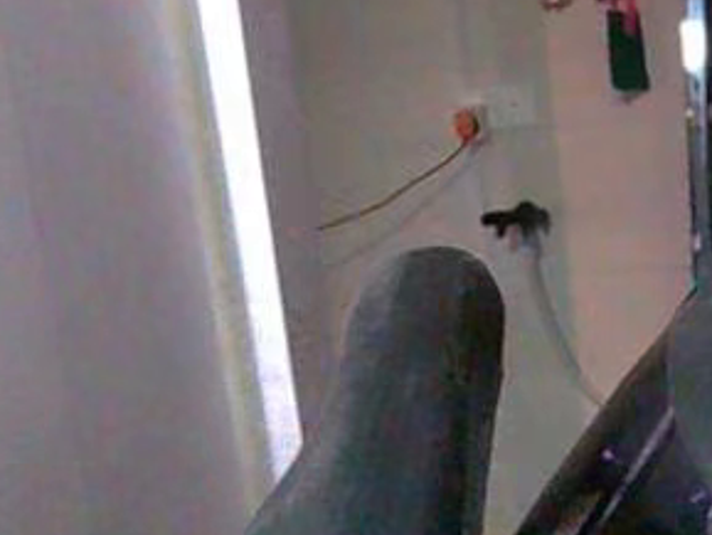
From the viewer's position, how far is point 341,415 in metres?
0.073

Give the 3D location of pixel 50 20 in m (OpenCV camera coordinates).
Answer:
(-0.099, -0.082, 0.346)

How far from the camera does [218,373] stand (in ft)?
1.365

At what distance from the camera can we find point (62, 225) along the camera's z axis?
1.165 ft

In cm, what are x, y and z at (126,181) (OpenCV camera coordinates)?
(-8.1, -3.1, 37.5)

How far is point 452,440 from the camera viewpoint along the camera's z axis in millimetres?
70

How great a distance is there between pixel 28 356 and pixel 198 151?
0.099 meters

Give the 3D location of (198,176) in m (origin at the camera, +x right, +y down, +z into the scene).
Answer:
(-0.059, -0.035, 0.398)

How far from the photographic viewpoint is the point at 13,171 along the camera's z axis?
33.9 cm

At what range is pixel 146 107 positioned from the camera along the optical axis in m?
0.379

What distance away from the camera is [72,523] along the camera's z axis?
366 millimetres

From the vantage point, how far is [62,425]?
1.187ft

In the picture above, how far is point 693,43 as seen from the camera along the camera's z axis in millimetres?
687
